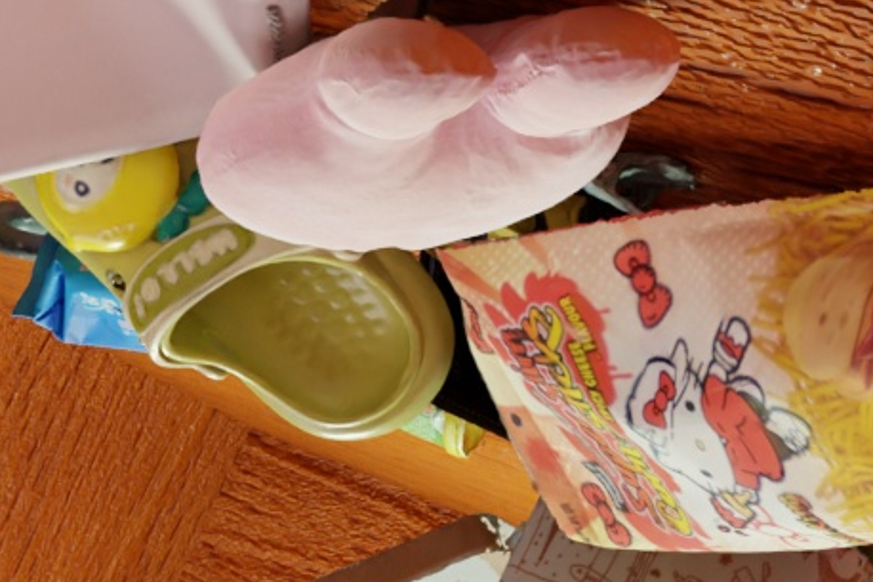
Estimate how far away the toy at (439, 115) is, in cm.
46.6
